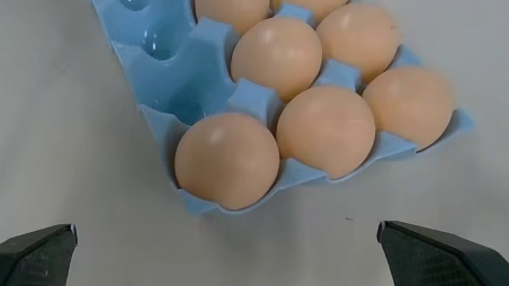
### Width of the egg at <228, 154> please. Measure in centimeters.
4.3

